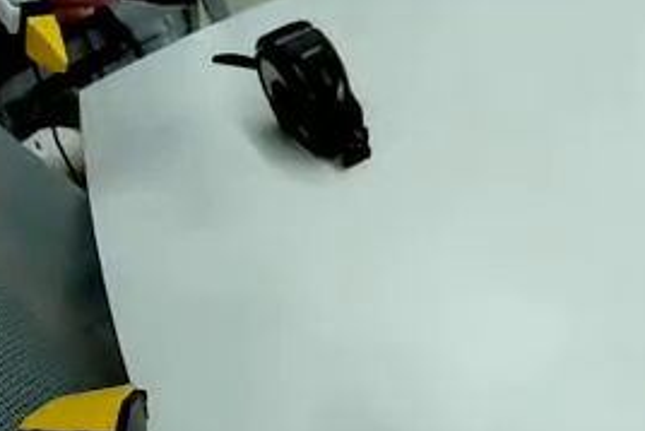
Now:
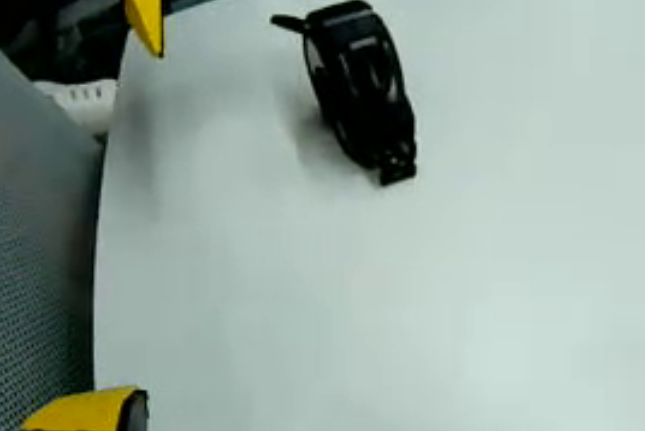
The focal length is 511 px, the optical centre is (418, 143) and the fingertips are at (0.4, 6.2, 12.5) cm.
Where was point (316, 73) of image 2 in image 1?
[272, 86]
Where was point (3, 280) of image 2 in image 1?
[18, 304]
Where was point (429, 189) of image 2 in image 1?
[384, 166]
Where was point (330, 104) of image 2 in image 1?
[287, 113]
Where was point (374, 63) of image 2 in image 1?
[324, 67]
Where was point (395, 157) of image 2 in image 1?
[352, 143]
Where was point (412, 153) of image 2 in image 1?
[365, 137]
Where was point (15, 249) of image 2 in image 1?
[25, 278]
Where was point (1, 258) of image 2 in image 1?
[14, 287]
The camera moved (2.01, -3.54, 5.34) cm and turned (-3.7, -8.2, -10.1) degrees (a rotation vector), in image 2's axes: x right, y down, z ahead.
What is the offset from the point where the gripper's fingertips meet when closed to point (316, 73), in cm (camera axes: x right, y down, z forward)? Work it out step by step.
In image 1: (272, 86)
Lens distortion: too large to triangulate
Estimated depth ≈ 33.3 cm
Right of the camera ≈ -6.8 cm
Down from the camera ≈ -4.7 cm
From the fingertips = (right, down, depth) - fingertips = (-6.8, -4.7, 33.3) - (0.4, 6.2, 12.5) = (-7.2, -10.9, 20.8) cm
Is that point where the fingertips would close? no
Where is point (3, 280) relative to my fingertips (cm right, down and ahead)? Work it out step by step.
In image 1: (18, 304)
Lens distortion: too large to triangulate
Estimated depth ≈ 20.9 cm
Right of the camera ≈ -23.3 cm
Down from the camera ≈ 7.7 cm
From the fingertips = (right, down, depth) - fingertips = (-23.3, 7.7, 20.9) - (0.4, 6.2, 12.5) = (-23.7, 1.5, 8.4) cm
Is that point where the fingertips would close? no
